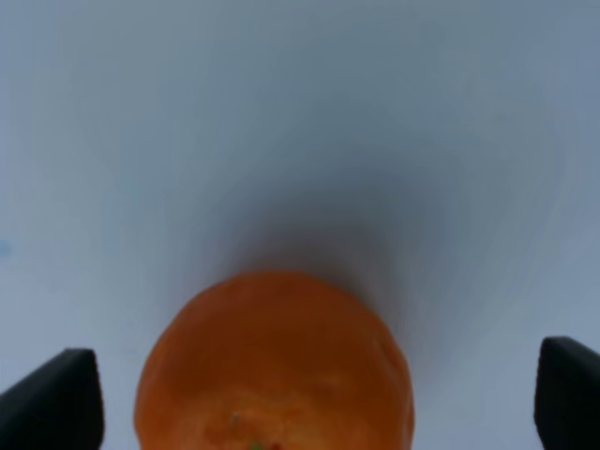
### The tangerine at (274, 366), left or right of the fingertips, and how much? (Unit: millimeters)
left by 10

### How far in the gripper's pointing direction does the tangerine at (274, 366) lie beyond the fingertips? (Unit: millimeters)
9

